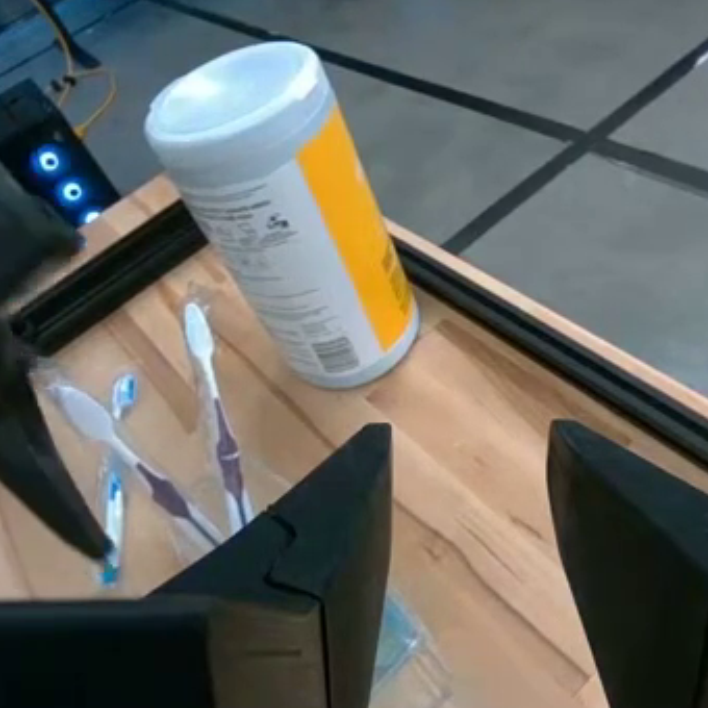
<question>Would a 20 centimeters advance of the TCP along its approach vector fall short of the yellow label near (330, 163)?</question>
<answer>yes</answer>
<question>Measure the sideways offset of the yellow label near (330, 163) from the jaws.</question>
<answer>left 60 millimeters</answer>
